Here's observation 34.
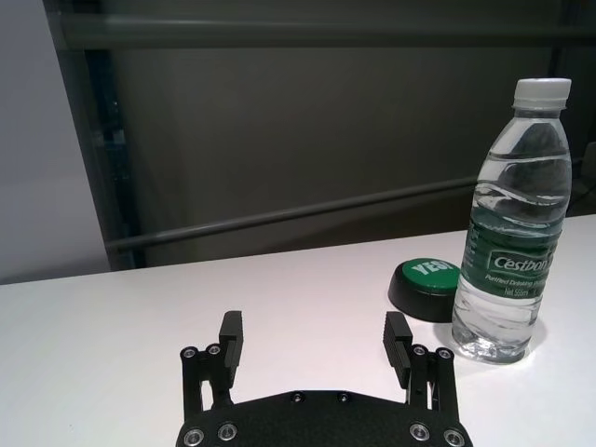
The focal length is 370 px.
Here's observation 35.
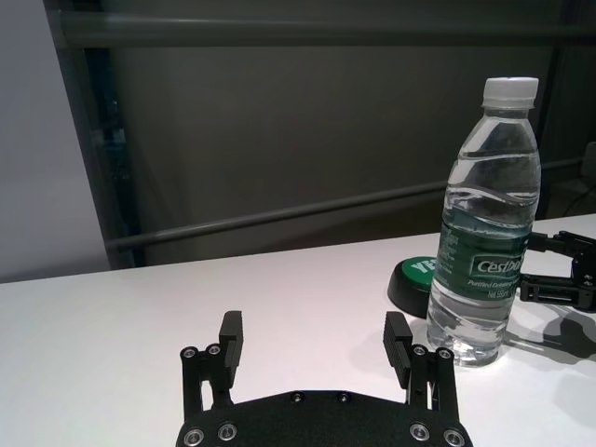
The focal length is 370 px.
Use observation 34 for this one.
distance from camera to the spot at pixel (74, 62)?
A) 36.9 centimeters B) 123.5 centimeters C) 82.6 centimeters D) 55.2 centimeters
D
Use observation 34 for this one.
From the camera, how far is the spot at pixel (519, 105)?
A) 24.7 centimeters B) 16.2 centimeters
A
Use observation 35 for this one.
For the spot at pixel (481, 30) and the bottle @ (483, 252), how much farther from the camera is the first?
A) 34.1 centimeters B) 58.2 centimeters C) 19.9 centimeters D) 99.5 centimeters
B
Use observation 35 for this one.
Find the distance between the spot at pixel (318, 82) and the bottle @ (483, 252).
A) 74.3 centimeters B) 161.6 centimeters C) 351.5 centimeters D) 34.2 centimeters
A
